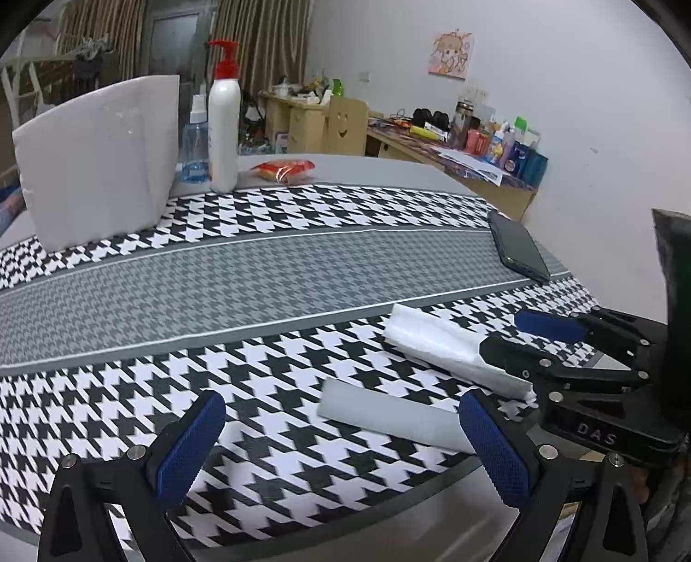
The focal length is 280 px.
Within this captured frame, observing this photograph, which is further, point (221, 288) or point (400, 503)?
point (221, 288)

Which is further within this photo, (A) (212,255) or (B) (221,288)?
(A) (212,255)

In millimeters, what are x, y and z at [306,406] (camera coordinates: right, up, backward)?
(-21, -67, -140)

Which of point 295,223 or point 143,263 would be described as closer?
point 143,263

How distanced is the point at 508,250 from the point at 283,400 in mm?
310

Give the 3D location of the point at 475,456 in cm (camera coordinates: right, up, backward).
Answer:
(7.6, -9.9, -12.7)

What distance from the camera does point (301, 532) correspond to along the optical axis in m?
0.09

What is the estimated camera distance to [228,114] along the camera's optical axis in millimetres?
261

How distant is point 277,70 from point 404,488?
12.933ft

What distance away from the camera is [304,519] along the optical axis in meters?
0.09

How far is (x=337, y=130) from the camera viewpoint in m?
1.14

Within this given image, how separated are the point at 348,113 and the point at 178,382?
1.17 meters

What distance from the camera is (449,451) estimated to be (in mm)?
129

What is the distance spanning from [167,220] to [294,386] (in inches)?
9.35

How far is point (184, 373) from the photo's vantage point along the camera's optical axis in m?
0.14

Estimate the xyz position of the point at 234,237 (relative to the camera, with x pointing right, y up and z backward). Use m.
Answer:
(-0.104, 0.043, -0.251)

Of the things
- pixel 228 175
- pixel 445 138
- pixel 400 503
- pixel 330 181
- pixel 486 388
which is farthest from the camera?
pixel 445 138

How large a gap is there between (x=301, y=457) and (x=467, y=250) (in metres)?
0.28

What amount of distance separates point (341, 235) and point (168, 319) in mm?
179

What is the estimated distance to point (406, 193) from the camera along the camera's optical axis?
417mm

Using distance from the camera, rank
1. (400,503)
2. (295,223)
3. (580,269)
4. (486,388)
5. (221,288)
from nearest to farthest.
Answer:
(400,503)
(486,388)
(221,288)
(295,223)
(580,269)

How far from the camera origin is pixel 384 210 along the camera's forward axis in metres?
0.35

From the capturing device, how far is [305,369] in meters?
0.16
